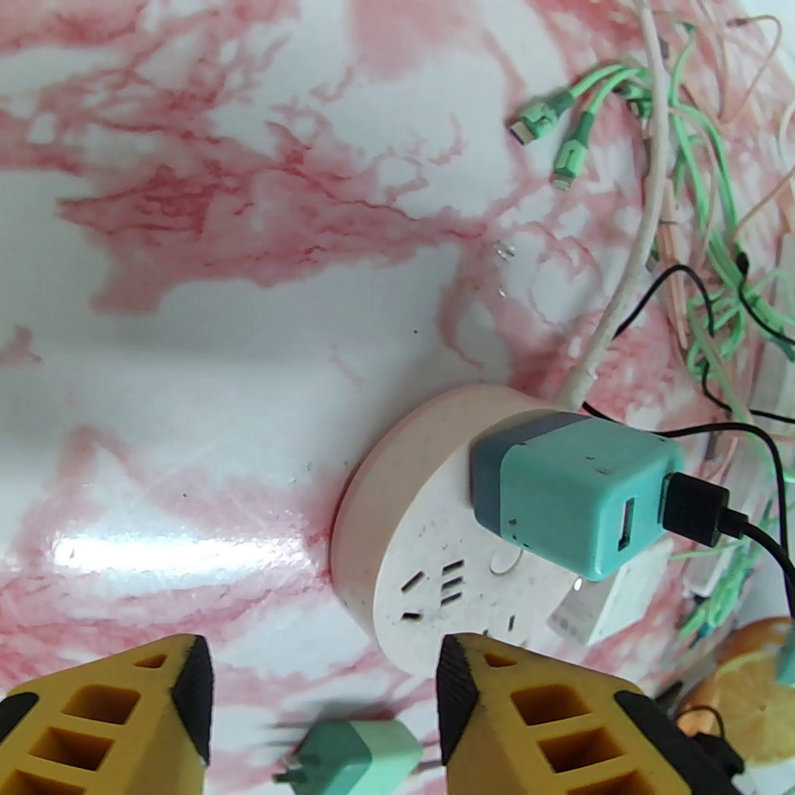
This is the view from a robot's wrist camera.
in this photo, which way does the teal plug located at <570, 498> have to slide to end up at the loose green plug located at <352, 750>: right or left?
Left.

The loose green plug located at <352, 750> is staying where it is; to get the teal plug located at <570, 498> there, must it go farther from the camera or closer to it?
Farther.

Direction check: does moving the teal plug located at <570, 498> to the round pink-and-white socket mean going left or right in the image?
Left.

Toward the teal plug located at <570, 498>, does the loose green plug located at <352, 750> need to move up or down in the image?
Up.

To get the round pink-and-white socket to the loose green plug located at <352, 750>, which way does it have to go in the frame: down or up?
Down.

